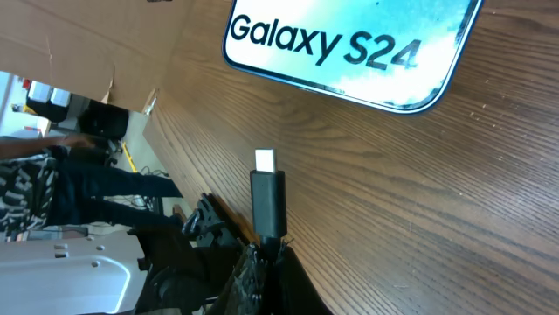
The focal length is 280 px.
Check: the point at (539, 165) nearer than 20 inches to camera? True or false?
True

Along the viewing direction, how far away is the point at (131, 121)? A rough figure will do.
151 inches

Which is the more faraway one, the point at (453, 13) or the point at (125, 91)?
The point at (125, 91)

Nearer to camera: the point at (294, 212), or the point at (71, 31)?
The point at (294, 212)

